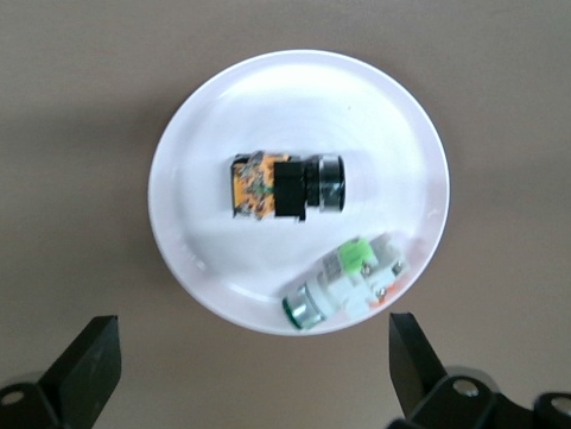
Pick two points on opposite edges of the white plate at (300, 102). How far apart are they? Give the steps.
True size ≈ 18.4 cm
Edges: (148, 192), (448, 192)
Size in the image = 448 - 148 = 300 px
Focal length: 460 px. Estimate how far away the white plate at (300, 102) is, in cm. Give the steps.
Distance = focal length × true size / size in the image = 460 × 18.4 / 300 = 28.2 cm
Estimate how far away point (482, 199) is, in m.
0.306
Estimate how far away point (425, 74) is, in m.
0.285
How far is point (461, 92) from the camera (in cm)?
28.8
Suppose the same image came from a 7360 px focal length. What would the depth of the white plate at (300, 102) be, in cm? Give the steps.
Distance = focal length × true size / size in the image = 7360 × 18.4 / 300 = 451.4 cm
